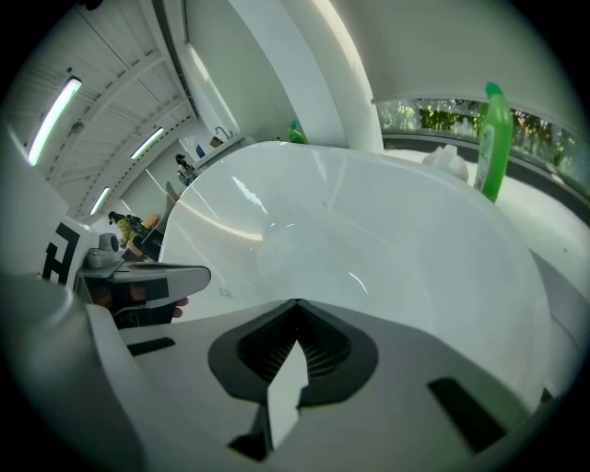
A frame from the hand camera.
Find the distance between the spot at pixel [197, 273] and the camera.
13.0 centimetres.
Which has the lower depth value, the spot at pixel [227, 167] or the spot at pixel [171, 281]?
The spot at pixel [171, 281].
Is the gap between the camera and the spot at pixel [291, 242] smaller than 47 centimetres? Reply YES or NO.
NO.
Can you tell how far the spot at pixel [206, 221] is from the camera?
75.1 centimetres.
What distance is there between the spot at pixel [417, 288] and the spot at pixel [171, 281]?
40.1 centimetres.
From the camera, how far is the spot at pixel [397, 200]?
22.7 centimetres.
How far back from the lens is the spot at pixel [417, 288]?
23.1 centimetres.
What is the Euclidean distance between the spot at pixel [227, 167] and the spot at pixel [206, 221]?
37.6 centimetres.
